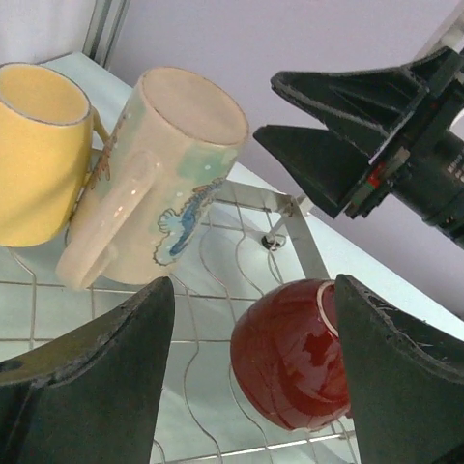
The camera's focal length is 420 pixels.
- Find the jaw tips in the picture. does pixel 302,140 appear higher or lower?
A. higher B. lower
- A
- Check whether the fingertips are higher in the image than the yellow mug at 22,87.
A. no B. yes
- A
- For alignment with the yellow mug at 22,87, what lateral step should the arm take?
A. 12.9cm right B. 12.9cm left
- B
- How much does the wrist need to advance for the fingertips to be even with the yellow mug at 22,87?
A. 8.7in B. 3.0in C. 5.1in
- C
